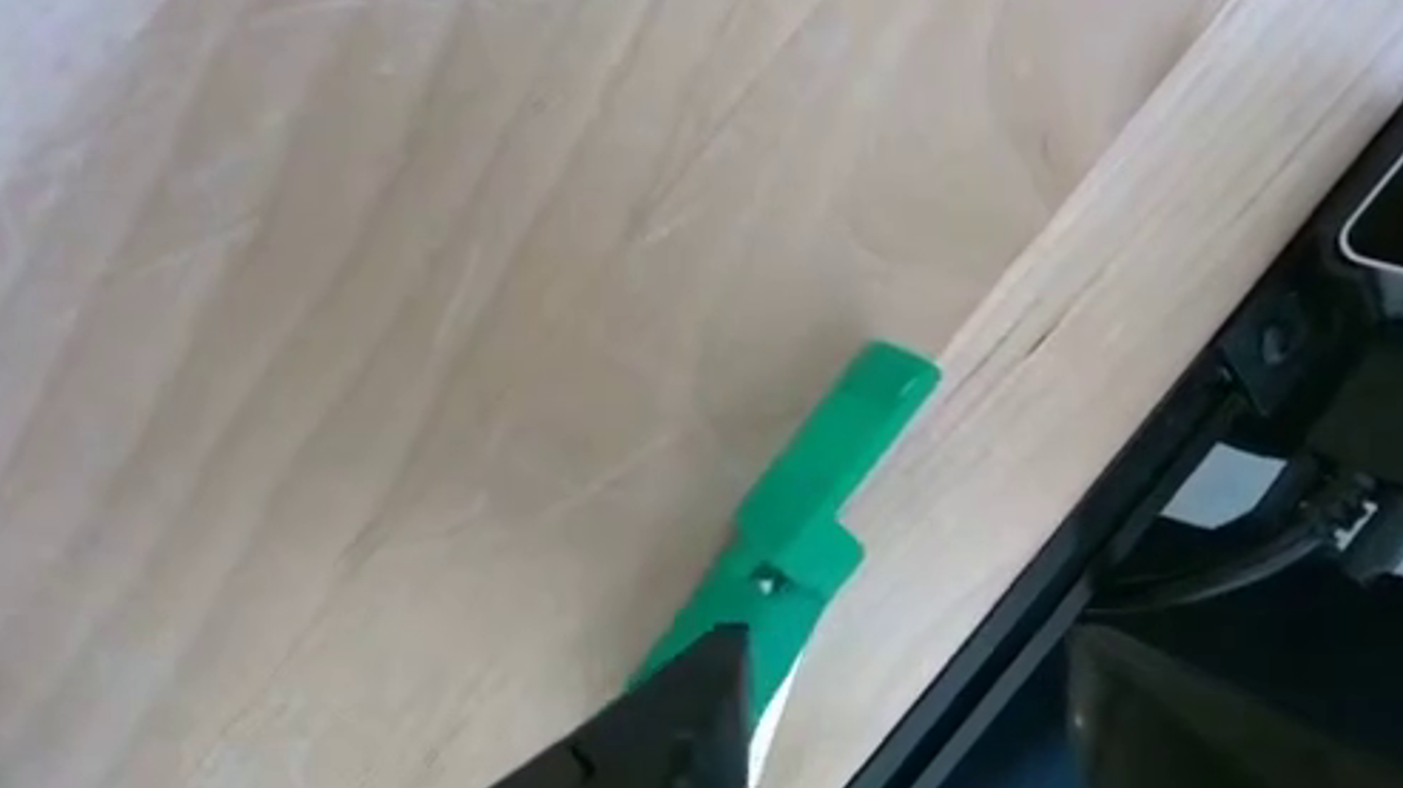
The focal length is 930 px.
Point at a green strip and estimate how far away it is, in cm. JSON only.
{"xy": [812, 513], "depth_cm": 12.2}
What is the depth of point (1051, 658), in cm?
17.8
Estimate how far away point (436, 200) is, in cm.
10.0
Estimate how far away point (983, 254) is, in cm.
13.6
